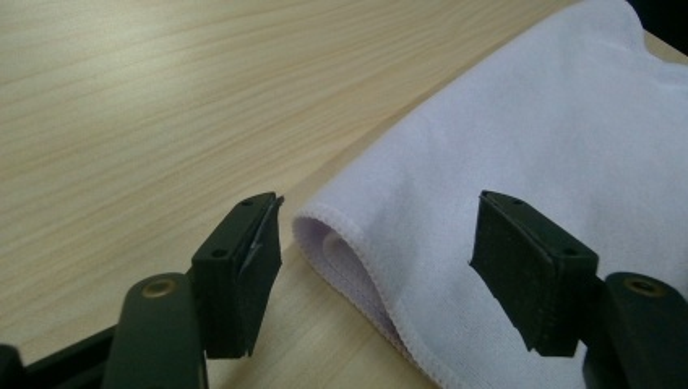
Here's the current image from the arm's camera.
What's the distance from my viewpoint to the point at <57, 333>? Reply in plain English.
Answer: The point at <57, 333> sits 0.108 m from the camera.
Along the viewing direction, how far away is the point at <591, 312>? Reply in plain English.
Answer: In this image, the depth of the point at <591, 312> is roughly 0.068 m.
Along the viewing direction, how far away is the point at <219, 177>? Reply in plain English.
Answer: In camera coordinates, the point at <219, 177> has a depth of 0.151 m.
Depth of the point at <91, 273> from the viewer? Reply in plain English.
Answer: The point at <91, 273> has a depth from the camera of 0.119 m.
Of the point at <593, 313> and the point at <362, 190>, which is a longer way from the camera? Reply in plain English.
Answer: As for the point at <593, 313> and the point at <362, 190>, the farther away is the point at <362, 190>.
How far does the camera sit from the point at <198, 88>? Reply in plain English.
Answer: The distance from the camera to the point at <198, 88> comes out to 0.174 m.
